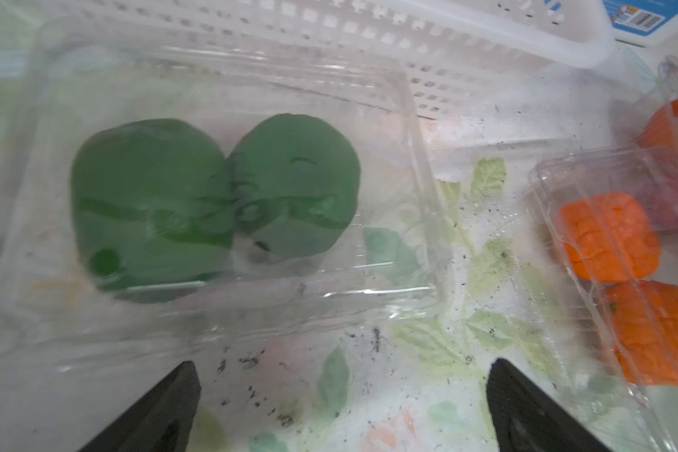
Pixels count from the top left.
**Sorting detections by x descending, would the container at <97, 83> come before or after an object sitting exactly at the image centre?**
After.

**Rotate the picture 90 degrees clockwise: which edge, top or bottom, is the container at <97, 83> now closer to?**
Top.

